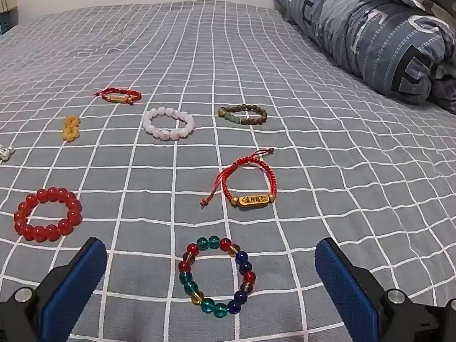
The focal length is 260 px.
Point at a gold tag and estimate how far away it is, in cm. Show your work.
Position in the image: (247, 200)
Edge pixels: (238, 201), (268, 199)
Size in the image = √((268 − 238)² + (201 − 199)²) = 30 px
Physical size ≈ 2.9 cm
Distance = focal length × physical size ÷ size in the image = 260 × 2.9 ÷ 30 = 25.1 cm
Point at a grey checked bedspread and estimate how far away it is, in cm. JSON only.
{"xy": [428, 201], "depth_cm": 24.7}
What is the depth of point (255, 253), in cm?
20.3
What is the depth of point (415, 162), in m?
0.299
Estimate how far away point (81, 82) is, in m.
0.457
